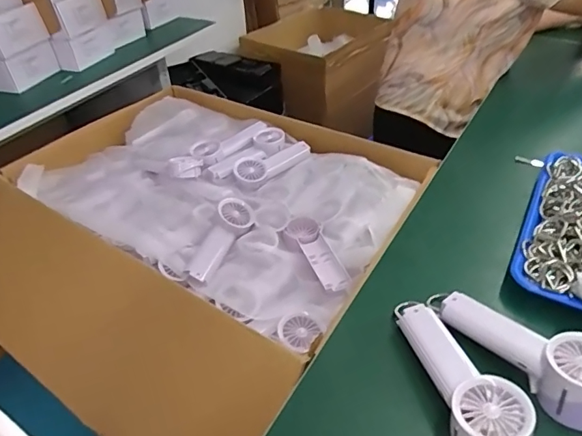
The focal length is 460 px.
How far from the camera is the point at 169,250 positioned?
0.70 metres

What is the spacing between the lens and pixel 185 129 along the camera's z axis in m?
1.02

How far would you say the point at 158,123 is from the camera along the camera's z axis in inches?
39.67

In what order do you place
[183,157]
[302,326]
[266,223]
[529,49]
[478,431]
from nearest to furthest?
[478,431] < [302,326] < [266,223] < [183,157] < [529,49]

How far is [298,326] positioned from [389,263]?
0.15 metres

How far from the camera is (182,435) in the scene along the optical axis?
1.657 ft

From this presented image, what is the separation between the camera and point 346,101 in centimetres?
190.5

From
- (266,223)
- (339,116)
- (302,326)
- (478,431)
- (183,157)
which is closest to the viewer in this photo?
(478,431)

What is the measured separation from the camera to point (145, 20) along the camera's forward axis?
1.25 meters

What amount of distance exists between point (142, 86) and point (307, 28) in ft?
2.82

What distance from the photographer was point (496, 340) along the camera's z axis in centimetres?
47.0

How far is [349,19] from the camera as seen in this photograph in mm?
1954

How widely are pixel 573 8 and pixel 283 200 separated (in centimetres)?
73.0

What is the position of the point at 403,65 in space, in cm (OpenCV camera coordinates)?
(25.4, -34.8, 103.9)

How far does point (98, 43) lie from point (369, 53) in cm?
105.2

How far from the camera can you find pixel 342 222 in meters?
0.77

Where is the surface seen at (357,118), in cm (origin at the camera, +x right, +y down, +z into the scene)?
(28.9, -43.5, 199.6)

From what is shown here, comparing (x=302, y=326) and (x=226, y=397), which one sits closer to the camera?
(x=226, y=397)

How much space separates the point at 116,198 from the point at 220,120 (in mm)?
306

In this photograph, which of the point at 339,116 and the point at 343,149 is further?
the point at 339,116

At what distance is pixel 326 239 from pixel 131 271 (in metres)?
0.30

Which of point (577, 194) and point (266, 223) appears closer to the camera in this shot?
point (577, 194)

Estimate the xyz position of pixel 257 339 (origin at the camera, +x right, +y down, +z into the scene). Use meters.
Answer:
(-0.039, 0.140, 0.528)
